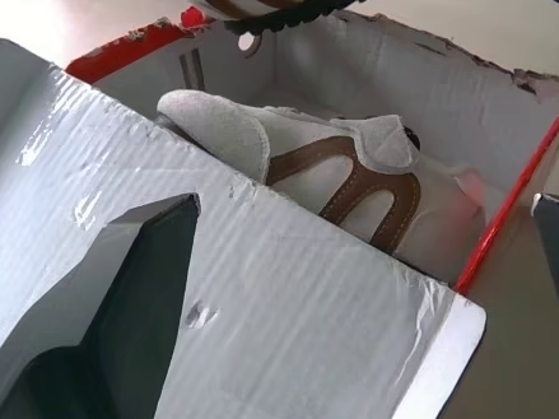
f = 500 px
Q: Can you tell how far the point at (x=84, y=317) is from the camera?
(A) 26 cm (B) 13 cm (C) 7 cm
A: (C)
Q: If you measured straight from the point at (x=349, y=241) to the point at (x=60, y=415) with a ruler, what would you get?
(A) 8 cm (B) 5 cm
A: (A)
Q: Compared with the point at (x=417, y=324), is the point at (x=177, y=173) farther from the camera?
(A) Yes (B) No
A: (A)
